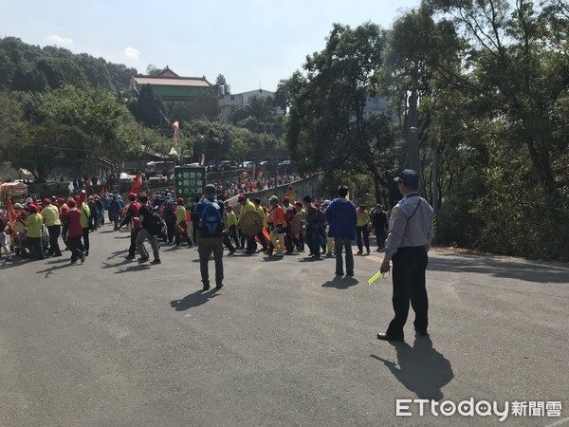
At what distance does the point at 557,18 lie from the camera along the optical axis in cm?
1888

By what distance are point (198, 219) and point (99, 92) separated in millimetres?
58237

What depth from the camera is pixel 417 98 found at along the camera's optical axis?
2772 cm

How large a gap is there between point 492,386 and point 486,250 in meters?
18.0

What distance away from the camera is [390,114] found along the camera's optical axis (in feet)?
137

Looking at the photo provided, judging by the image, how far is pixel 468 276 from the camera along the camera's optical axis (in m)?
10.4

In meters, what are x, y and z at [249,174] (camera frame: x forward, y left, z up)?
(73.56, 4.99, 5.68)

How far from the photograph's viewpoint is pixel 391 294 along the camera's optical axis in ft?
26.5

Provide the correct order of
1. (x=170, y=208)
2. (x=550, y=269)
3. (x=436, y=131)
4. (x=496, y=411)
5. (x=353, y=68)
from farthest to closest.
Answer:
(x=353, y=68), (x=436, y=131), (x=170, y=208), (x=550, y=269), (x=496, y=411)

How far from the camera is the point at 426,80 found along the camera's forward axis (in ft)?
80.8

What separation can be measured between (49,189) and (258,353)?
41.4 m

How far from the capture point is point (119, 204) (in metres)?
26.9

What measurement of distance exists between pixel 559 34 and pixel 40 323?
19890mm

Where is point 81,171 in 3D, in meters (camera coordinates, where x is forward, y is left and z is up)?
(51.59, 20.57, 4.27)

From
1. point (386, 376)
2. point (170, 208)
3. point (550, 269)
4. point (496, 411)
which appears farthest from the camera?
point (170, 208)

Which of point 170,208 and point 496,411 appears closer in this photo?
point 496,411

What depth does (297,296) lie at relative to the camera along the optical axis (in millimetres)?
8188

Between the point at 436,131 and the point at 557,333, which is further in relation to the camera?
the point at 436,131

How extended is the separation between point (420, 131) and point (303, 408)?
32.3m

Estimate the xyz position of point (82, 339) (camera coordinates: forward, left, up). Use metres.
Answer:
(6.40, 2.53, -1.58)

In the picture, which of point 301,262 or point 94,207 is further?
point 94,207

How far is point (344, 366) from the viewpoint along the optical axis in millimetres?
4918

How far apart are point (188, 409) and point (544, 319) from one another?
458cm
